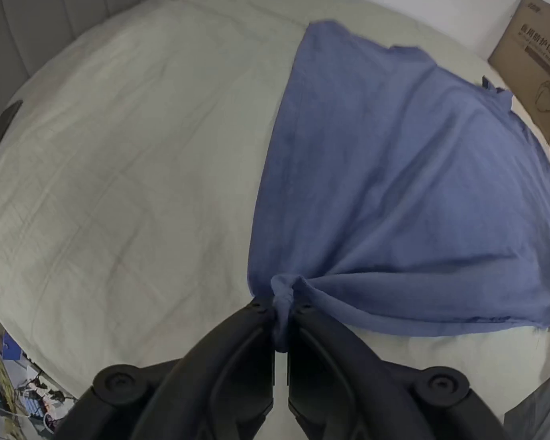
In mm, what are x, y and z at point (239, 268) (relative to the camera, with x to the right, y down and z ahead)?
(-23, 32, 145)

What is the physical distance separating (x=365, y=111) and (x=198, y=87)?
185 millimetres

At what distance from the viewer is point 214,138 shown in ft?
0.600

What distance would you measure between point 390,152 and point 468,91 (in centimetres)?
32.9

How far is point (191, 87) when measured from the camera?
209 mm

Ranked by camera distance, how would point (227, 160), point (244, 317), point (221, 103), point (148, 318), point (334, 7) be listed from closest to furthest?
1. point (244, 317)
2. point (148, 318)
3. point (227, 160)
4. point (221, 103)
5. point (334, 7)

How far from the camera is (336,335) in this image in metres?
0.073

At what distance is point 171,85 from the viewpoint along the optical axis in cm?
21.0

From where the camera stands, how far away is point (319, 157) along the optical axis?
0.182m

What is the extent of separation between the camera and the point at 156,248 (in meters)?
0.143

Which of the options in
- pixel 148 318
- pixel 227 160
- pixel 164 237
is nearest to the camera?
pixel 148 318

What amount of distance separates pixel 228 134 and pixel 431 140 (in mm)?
223

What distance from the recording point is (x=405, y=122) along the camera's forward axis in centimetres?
21.4

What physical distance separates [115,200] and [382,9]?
0.961 meters

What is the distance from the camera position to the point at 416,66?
0.890ft

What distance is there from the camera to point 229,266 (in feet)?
0.474

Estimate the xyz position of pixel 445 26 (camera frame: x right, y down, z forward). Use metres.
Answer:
(0.757, -0.827, 0.542)

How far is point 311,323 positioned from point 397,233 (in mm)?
117

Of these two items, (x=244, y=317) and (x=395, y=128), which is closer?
(x=244, y=317)

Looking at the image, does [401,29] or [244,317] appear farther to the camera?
[401,29]

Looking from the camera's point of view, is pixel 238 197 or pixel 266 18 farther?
pixel 266 18

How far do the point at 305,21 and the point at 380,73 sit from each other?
0.213 meters

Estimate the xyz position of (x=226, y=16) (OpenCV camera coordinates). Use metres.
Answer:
(-0.099, -0.387, 0.308)
